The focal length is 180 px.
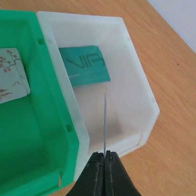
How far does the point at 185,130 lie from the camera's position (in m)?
0.368

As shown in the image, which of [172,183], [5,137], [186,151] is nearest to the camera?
[5,137]

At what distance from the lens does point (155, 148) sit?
31.3 cm

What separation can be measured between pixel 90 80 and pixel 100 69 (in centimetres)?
2.7

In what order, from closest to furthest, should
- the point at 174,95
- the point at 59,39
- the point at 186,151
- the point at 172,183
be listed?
1. the point at 59,39
2. the point at 172,183
3. the point at 186,151
4. the point at 174,95

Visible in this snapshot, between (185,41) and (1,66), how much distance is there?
1.500 feet

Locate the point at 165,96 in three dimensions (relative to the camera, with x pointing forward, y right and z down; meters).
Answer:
(0.370, 0.141, -0.004)

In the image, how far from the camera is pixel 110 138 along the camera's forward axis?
0.894 ft

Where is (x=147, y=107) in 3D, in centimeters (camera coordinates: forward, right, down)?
(23.8, 6.6, 1.2)

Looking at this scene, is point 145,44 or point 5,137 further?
point 145,44

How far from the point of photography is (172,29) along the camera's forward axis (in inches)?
18.27

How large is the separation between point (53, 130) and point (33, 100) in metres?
0.051

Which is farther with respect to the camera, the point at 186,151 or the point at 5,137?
the point at 186,151

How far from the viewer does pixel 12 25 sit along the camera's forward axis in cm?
18.0

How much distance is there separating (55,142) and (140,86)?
12.9cm

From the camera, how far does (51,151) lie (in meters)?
0.209

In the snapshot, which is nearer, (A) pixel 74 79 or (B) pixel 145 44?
(A) pixel 74 79

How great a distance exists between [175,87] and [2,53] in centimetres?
33.8

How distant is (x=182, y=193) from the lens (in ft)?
1.028

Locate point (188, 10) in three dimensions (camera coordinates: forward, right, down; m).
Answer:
(0.423, 0.215, -0.207)

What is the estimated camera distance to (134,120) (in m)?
0.263

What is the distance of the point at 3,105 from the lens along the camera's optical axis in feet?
0.702
